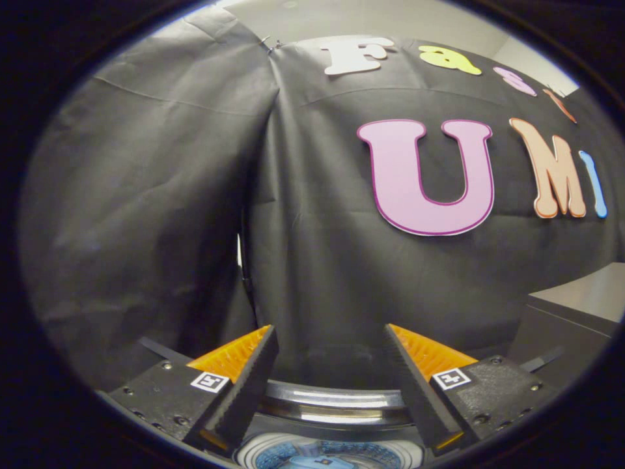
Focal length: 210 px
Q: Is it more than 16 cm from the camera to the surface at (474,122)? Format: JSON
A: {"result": true}
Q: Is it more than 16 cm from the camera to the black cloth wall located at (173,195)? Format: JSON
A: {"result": true}
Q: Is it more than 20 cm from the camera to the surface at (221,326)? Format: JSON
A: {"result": true}
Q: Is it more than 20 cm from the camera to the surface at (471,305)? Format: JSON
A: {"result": true}
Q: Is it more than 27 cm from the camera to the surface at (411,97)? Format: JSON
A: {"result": true}
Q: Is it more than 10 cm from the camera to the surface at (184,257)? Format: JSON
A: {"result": true}
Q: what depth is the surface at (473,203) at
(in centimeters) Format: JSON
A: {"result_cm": 33.1}
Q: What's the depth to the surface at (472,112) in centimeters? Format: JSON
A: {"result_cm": 30.9}
